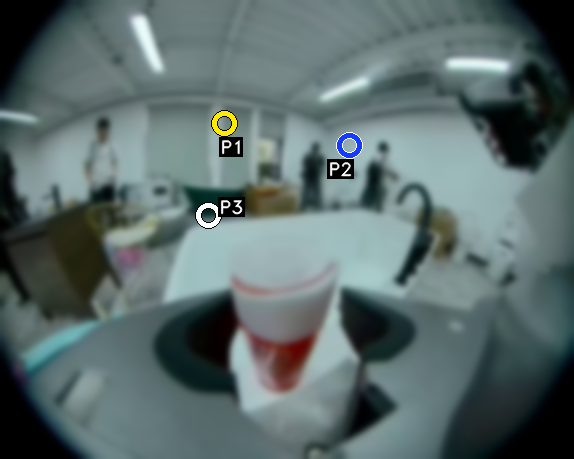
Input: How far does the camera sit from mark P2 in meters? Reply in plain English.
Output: That's 3.16 meters.
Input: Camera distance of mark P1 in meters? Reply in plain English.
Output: Its depth is about 2.45 meters.
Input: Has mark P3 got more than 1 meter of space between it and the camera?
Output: Yes
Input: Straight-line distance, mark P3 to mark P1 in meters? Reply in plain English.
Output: I get 2.09 meters.
